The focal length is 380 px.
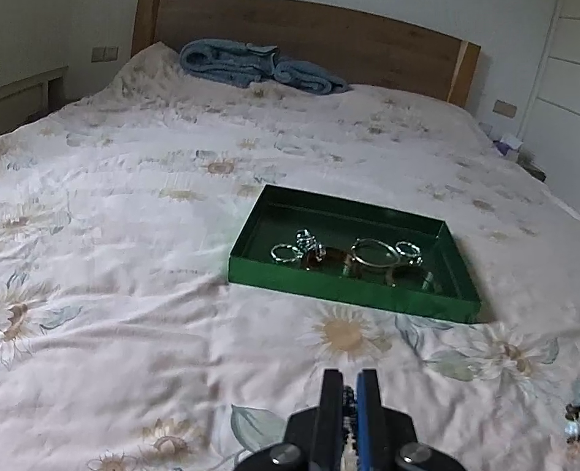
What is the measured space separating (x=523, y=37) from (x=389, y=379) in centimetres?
234.3

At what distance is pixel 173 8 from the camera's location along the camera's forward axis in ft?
5.412

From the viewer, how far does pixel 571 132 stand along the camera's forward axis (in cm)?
158.0

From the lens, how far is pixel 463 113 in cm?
166.7

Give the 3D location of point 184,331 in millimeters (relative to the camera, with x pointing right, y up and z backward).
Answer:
(-105, -90, -349)

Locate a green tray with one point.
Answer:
(350,297)

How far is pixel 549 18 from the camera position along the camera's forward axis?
1648 millimetres

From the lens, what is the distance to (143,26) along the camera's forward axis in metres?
1.665

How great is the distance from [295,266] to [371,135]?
32.81 inches

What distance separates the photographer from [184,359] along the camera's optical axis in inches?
12.54

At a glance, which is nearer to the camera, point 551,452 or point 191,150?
point 551,452

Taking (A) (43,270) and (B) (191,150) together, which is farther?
(B) (191,150)

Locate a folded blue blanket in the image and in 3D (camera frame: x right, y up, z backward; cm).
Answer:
(258, 67), at (-15.6, 72.7, -151.7)

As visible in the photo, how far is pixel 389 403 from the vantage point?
298mm

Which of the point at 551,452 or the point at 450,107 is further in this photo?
the point at 450,107

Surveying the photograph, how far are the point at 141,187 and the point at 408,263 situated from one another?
451 mm

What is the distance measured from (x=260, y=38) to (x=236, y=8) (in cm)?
21.5

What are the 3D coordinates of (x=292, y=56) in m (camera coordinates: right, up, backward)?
(-0.015, 0.919, -1.787)

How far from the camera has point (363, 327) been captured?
1.252 feet
